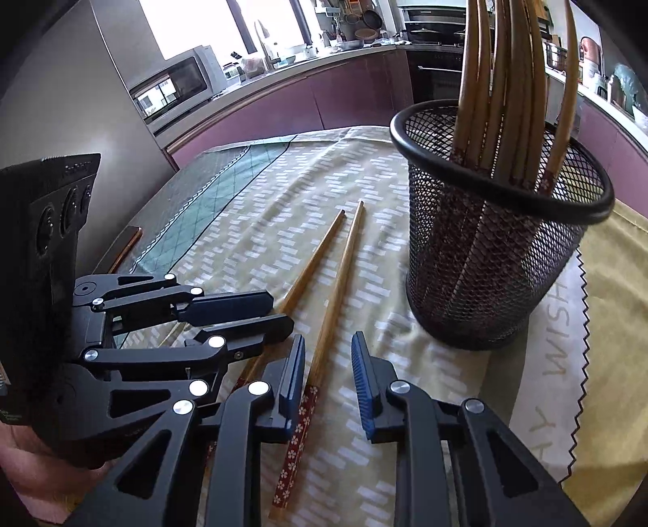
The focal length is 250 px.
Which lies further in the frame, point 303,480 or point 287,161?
point 287,161

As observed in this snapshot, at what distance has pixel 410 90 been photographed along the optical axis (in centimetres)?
164.3

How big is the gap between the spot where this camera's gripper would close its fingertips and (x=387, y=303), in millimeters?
44

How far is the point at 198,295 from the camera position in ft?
0.437

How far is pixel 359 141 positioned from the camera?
25.7 centimetres

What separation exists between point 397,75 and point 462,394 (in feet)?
7.946

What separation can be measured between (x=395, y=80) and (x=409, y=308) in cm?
238.2

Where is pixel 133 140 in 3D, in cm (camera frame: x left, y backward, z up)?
(43.8, -37.3, 32.0)

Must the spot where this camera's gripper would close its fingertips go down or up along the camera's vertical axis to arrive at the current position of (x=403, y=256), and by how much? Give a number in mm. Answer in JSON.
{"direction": "up", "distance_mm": 52}

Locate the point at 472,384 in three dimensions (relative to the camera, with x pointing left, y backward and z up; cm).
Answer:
(-7.4, -10.1, -5.2)

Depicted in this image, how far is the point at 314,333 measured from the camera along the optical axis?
142 mm

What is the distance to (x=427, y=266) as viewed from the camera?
3.86 inches

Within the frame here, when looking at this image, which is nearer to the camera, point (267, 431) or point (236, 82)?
point (267, 431)

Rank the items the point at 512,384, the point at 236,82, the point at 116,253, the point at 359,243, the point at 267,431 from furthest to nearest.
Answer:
the point at 236,82 → the point at 116,253 → the point at 359,243 → the point at 512,384 → the point at 267,431

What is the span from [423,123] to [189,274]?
0.215 metres

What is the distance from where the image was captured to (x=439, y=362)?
0.114 metres

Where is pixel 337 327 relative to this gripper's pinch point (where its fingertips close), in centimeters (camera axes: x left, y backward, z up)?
(-0.6, -1.2, 1.0)

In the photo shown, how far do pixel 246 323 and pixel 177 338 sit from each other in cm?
8.7

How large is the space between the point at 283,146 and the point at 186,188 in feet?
0.574

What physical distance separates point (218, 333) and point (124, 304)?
0.057 m

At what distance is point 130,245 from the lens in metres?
0.283

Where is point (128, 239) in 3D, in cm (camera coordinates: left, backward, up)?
(30.0, -28.9, 6.3)

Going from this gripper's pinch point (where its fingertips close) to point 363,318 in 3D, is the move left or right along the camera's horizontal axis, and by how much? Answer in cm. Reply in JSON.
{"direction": "right", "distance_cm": 2.1}

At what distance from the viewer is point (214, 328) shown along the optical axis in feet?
0.378

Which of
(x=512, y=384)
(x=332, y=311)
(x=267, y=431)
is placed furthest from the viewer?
(x=332, y=311)

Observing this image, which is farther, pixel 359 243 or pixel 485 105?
pixel 359 243

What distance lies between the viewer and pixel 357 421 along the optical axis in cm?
10.8
